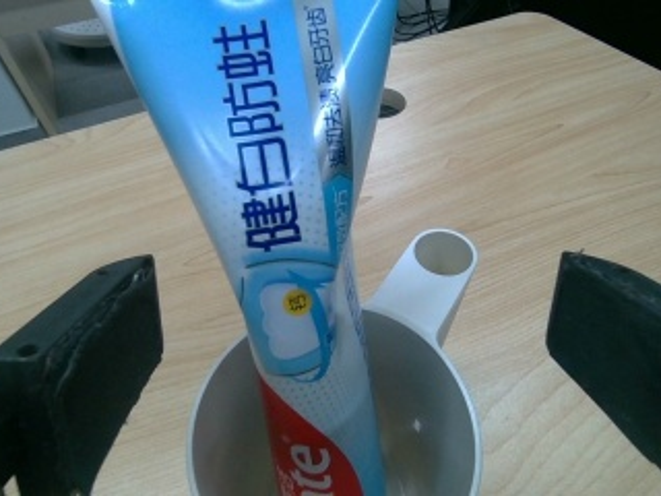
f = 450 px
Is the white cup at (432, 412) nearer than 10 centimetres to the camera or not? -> No
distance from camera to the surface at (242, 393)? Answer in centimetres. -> It's 14.0 centimetres away.
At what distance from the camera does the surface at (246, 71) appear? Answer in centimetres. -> 8.0 centimetres or so.
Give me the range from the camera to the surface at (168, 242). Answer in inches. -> It's roughly 11.4 inches from the lens.
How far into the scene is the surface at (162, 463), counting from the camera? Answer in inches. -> Roughly 7.9 inches from the viewpoint.
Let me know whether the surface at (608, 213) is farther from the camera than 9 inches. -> Yes
